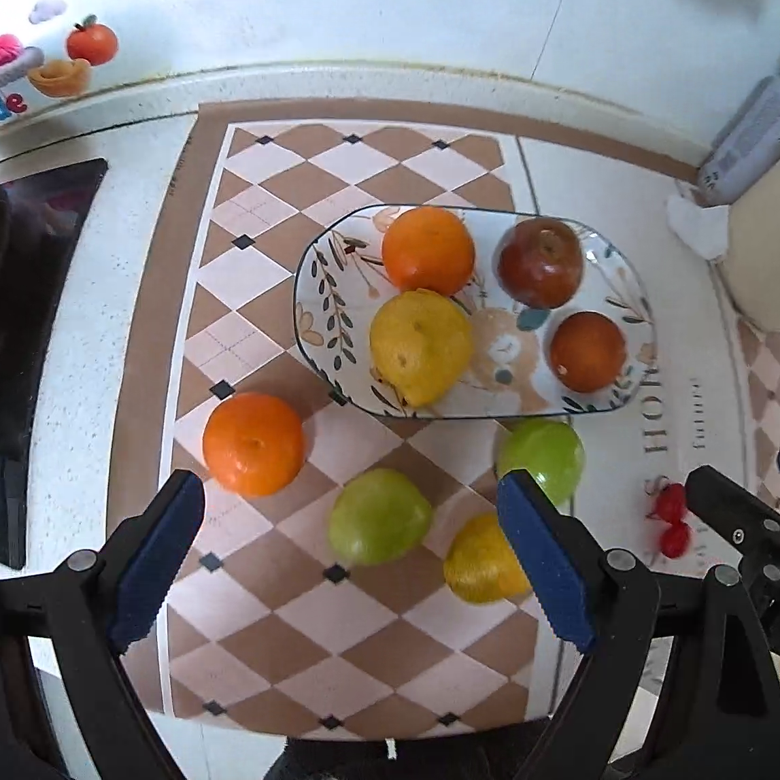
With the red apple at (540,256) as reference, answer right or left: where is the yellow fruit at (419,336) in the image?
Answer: left
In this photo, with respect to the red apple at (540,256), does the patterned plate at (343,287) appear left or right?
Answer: left
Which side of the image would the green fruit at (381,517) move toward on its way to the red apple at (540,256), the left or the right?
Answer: right
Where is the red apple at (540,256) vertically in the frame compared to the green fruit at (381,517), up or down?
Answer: up
